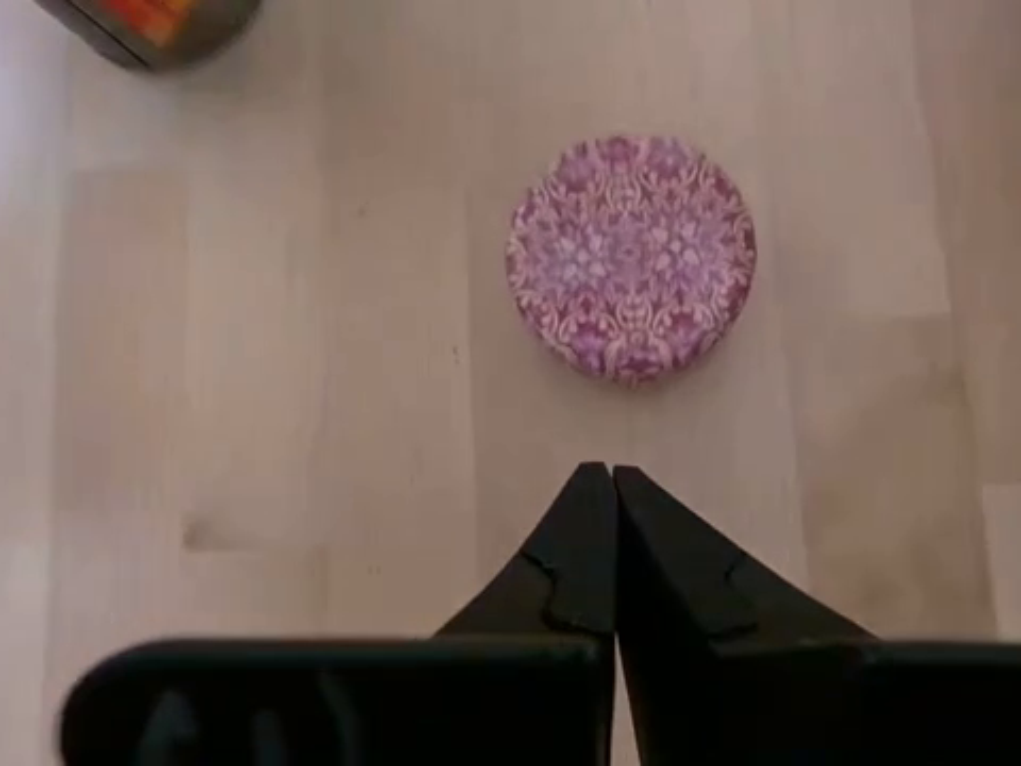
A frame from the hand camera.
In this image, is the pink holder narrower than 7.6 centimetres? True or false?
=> True
